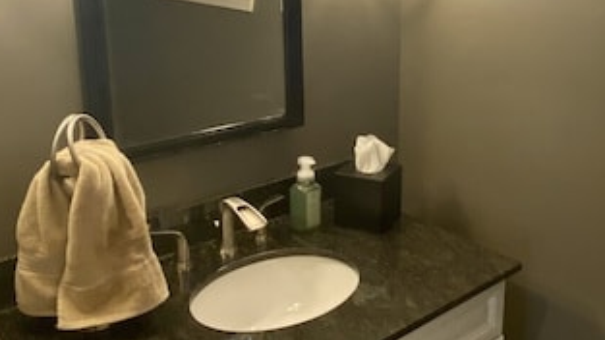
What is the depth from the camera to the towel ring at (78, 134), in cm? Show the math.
Edge pixels: (96, 118), (51, 165)
Physical size across the line of sight ≈ 12.4 cm
Size in pixels = sqrt((96 - 51)^2 + (165 - 118)^2) = 65 px
Focal length ≈ 680 px
Distance = focal length * physical size / size in pixels = 680 * 12.4 / 65 = 129.7 cm
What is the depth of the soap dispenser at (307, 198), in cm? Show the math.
Edge pixels: (305, 155), (305, 231)
Physical size across the line of sight ≈ 18.9 cm
Size in pixels = 231 - 155 = 76 px
Distance = focal length * physical size / size in pixels = 680 * 18.9 / 76 = 169.1 cm
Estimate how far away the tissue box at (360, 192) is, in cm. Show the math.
Edge pixels: (327, 191), (402, 191)
Physical size across the line of sight ≈ 18.7 cm
Size in pixels = 402 - 327 = 75 px
Distance = focal length * physical size / size in pixels = 680 * 18.7 / 75 = 169.5 cm
